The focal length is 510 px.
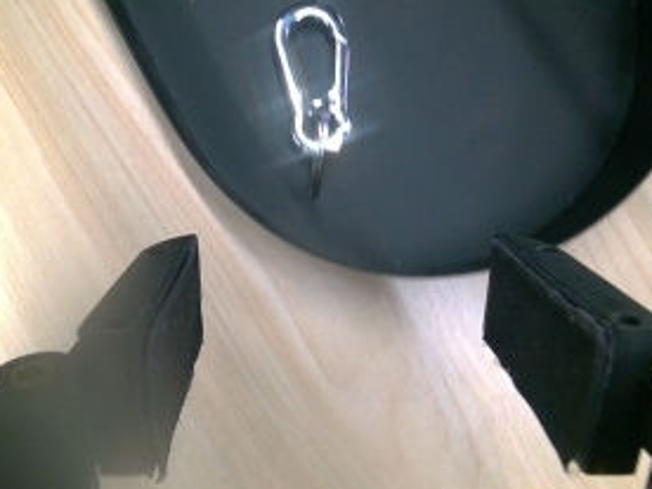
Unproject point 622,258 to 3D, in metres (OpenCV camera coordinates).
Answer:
(0.095, 0.005, 0.170)

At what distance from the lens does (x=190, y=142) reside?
0.159 metres

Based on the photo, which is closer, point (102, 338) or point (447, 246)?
point (102, 338)

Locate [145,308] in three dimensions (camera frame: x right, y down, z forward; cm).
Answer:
(-2.6, 0.9, 7.3)

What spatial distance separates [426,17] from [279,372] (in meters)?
0.123

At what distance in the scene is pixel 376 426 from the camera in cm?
16.2

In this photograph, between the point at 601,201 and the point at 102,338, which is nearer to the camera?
the point at 102,338

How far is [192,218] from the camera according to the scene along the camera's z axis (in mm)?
160

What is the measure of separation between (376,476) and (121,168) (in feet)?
0.412

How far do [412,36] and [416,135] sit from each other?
32 mm

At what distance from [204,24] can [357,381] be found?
124 mm

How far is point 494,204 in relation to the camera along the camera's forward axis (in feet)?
0.543

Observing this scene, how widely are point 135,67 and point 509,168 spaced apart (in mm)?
124

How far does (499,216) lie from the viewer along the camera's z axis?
165 mm

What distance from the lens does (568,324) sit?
0.253 feet

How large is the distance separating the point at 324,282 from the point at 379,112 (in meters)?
0.057

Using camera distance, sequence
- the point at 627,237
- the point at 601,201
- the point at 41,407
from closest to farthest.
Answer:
the point at 41,407, the point at 601,201, the point at 627,237

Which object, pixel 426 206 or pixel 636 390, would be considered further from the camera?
pixel 426 206

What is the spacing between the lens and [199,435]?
15.8 cm

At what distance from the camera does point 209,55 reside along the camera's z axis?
16.2 cm

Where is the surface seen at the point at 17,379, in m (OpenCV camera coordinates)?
(-0.040, 0.017, 0.064)

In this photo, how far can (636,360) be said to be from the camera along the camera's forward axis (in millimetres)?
70

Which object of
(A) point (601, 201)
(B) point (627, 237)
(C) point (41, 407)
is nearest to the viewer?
(C) point (41, 407)
